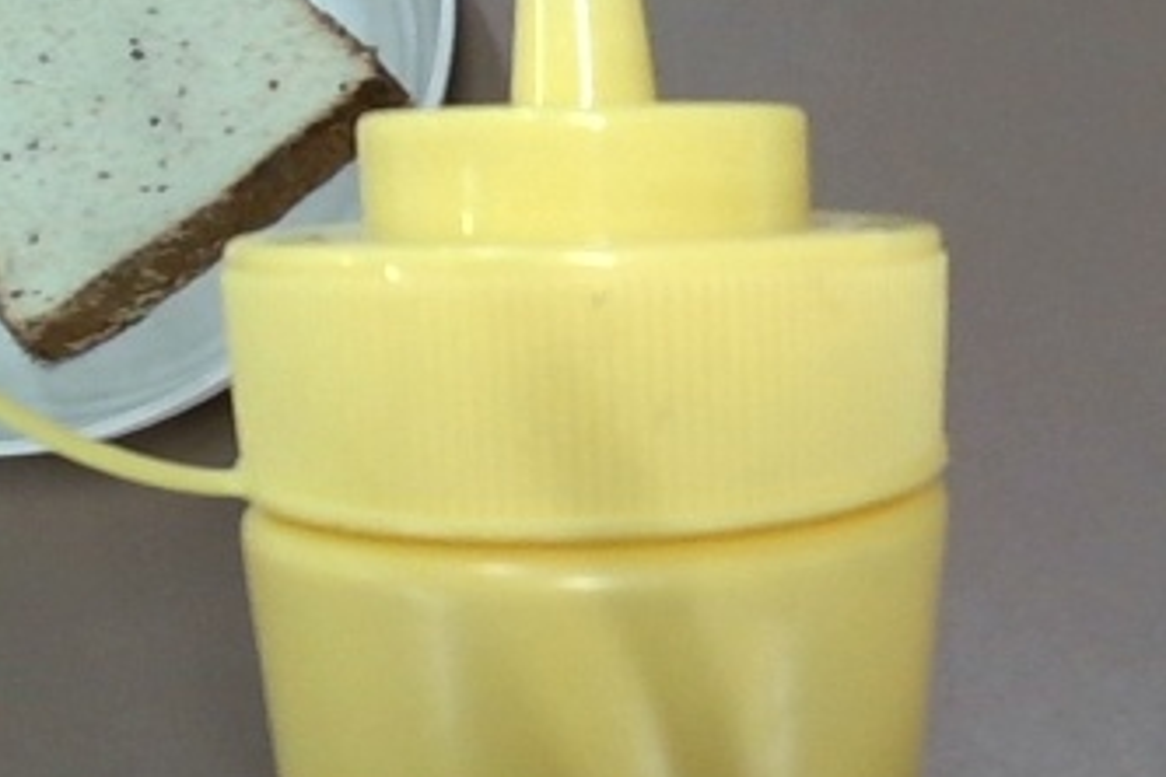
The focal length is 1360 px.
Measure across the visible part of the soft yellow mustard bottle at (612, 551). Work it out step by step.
True size ≈ 5.3 cm
Endpoints: (246, 551), (940, 551)
Apparent size = 940 − 246 = 694 px
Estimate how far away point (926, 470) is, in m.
0.106
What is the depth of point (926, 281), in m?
0.102
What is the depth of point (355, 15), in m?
0.323
